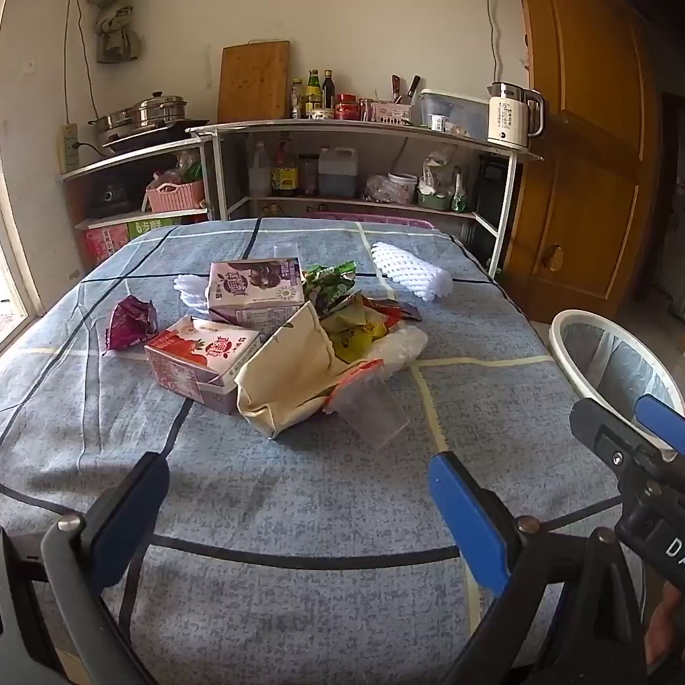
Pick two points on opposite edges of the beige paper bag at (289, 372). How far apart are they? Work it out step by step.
Real size: about 4.9 cm
Endpoints: (263, 346), (322, 404)
Size in the image = sqrt((322 - 263)^2 + (404 - 346)^2) = 83 px
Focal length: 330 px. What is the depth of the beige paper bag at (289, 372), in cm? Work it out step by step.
Depth = focal length * real size / size in the image = 330 * 4.9 / 83 = 19.5 cm
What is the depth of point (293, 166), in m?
1.16
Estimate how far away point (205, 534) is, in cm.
14.7
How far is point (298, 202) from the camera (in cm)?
130.2
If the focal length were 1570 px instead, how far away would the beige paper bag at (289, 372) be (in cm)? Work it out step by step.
Depth = focal length * real size / size in the image = 1570 * 4.9 / 83 = 92.7 cm
